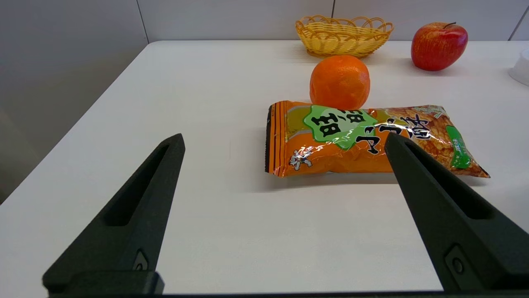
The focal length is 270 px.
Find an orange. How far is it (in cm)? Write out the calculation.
Location: (340, 82)
Opposite edges: (310, 82), (370, 82)
Apparent size = 370 - 310 = 60 px
Physical size: about 7.2 cm
Distance from the camera = focal length * physical size / apparent size = 270 * 7.2 / 60 = 32.4 cm
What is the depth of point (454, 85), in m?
0.438
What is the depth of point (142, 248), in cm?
7.5
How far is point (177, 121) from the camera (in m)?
0.354
